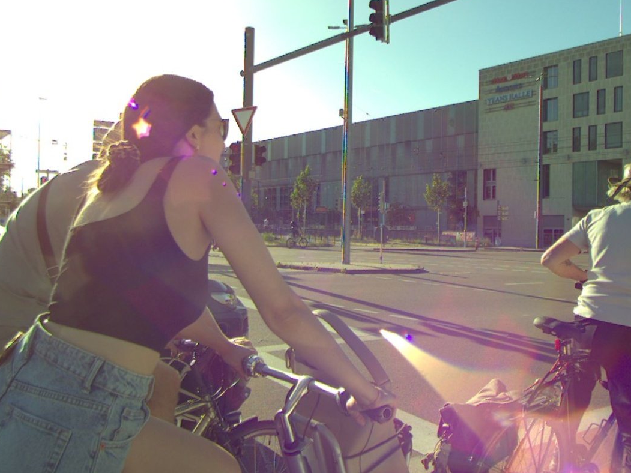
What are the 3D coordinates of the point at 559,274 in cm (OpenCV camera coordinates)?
(126, 18, 319)

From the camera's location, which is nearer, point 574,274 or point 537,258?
point 574,274

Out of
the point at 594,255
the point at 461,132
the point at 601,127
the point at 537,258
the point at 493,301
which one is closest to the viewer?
the point at 594,255

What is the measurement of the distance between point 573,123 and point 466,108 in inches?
551

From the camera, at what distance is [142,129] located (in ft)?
3.90

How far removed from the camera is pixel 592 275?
2.84 meters

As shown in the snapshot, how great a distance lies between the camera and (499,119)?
72.3m

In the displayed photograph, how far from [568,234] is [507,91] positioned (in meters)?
73.1

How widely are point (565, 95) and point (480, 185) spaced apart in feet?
45.3

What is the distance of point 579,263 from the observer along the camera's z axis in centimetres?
290

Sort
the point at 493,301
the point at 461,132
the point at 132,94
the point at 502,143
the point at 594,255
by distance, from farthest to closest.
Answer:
1. the point at 461,132
2. the point at 502,143
3. the point at 493,301
4. the point at 594,255
5. the point at 132,94

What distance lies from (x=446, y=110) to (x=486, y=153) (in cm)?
838

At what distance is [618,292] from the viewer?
9.12ft

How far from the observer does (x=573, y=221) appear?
9.82 ft

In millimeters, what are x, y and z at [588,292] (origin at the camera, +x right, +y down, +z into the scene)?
(1236, 239, 2825)

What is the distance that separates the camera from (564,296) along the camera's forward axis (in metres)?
2.96

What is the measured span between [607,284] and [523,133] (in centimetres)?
7165

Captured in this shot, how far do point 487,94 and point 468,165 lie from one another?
28.3 feet

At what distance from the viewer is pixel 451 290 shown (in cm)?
1231

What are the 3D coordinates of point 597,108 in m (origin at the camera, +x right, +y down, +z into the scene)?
(29.19, -12.92, 63.90)

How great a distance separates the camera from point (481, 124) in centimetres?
7406

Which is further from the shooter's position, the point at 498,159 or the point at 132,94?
the point at 498,159
